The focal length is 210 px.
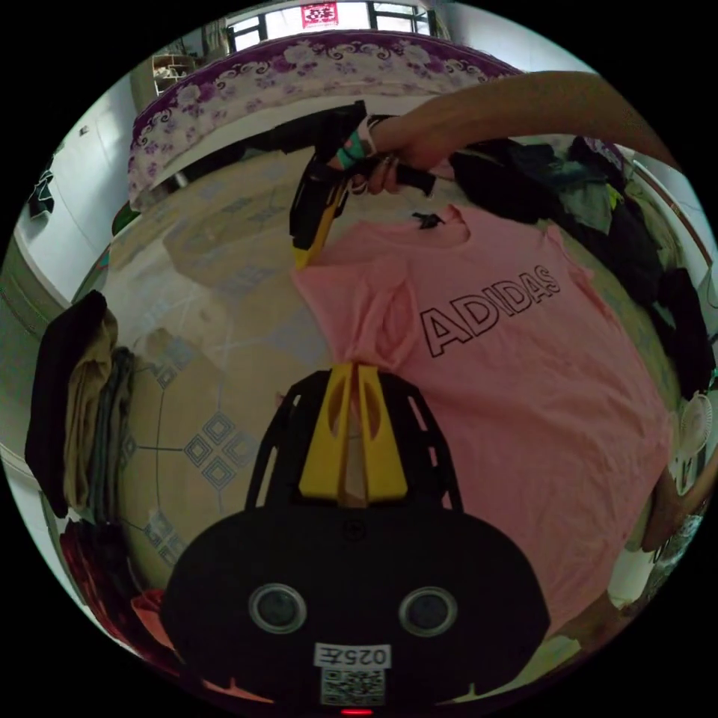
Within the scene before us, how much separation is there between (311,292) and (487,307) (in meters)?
0.25

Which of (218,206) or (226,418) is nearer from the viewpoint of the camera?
(226,418)

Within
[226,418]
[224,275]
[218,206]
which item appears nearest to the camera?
[226,418]

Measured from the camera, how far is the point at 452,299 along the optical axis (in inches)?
10.75

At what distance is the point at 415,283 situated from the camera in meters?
0.29

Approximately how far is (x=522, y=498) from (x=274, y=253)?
0.54 m

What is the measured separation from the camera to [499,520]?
0.16 metres

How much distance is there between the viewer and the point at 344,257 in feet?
1.04

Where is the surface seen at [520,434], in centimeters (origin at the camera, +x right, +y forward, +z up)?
(18.6, 19.8, -7.9)

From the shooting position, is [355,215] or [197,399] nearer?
[197,399]

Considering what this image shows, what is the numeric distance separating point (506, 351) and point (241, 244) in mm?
536

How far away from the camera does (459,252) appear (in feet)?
1.05

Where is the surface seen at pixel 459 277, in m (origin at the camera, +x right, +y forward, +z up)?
(0.155, 0.293, 0.141)

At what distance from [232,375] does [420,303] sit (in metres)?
0.27

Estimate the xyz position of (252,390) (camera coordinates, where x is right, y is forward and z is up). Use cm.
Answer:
(-13.4, 24.1, -2.9)

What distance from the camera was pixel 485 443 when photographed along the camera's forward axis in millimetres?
200

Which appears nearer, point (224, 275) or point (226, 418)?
point (226, 418)

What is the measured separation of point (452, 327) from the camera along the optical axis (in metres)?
0.26

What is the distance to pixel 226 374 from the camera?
25.2 cm

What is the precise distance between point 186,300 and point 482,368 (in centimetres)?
52.1

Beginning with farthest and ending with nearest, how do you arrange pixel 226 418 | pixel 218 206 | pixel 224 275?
pixel 218 206
pixel 224 275
pixel 226 418

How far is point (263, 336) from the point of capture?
273 millimetres

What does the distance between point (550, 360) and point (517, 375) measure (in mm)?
75
